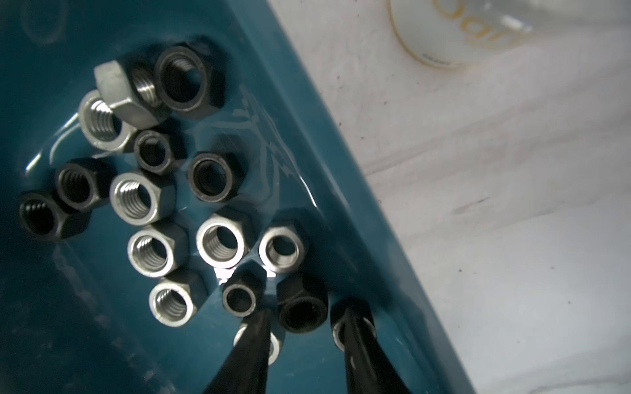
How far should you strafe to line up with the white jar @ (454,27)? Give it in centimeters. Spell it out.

Right four centimetres.

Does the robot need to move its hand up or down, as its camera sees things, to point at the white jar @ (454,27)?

Up.

